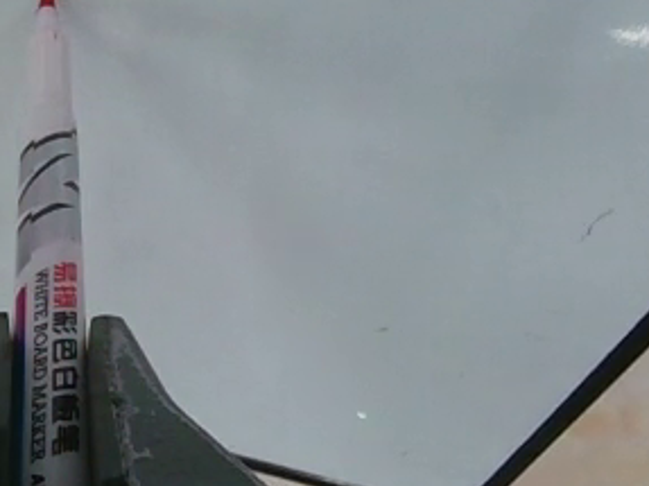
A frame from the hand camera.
Find the depth of the point at (19, 290). Answer in cm. No need to be exact.
Answer:
13 cm
Taking 30 cm as the threshold, is the point at (102, 87) beyond it from the camera? (yes/no)
Answer:
No
depth from camera for the point at (10, 46)
Answer in cm. No need to be exact.
Answer:
19 cm
the depth at the point at (509, 245)? Answer in cm. No need to be exact.
Answer:
23 cm
Quick one: depth of the point at (21, 333)? Answer in cm. No need to be exact.
Answer:
12 cm
